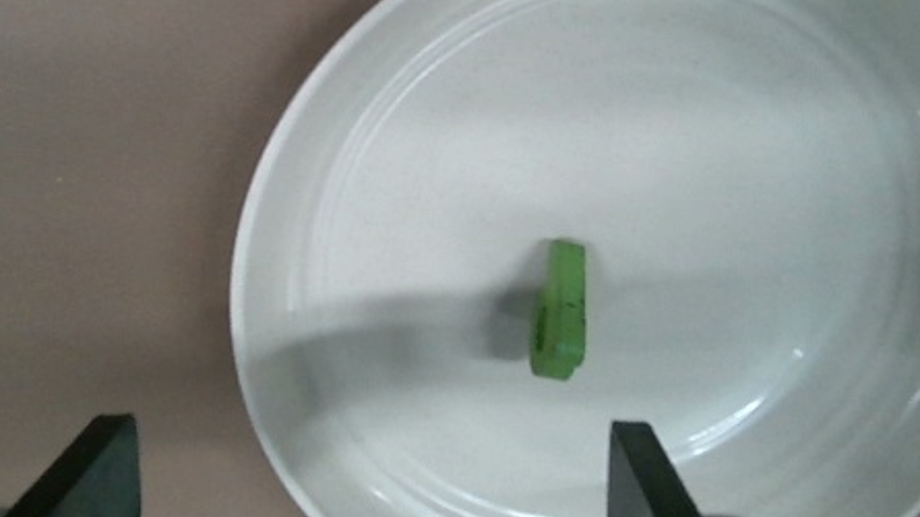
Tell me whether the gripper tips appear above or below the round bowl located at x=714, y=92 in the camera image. Below
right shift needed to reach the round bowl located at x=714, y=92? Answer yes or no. Yes
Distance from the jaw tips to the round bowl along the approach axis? 4.2 centimeters
